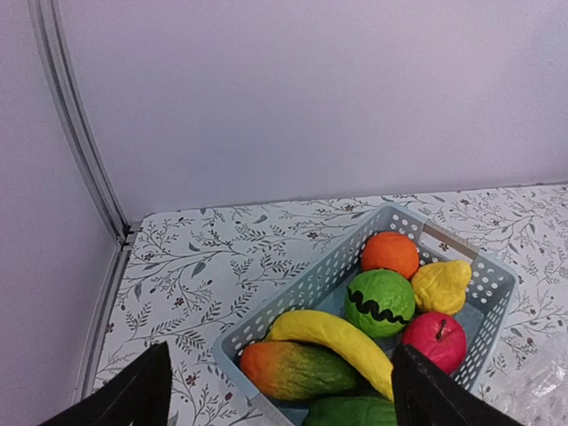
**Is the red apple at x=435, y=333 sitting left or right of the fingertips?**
Pretty sure it's right.

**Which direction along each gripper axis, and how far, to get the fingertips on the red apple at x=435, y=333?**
Move the gripper 15.4 centimetres to the right, 13.7 centimetres down and 12.0 centimetres forward.

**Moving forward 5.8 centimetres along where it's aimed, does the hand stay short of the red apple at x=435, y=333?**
Yep.

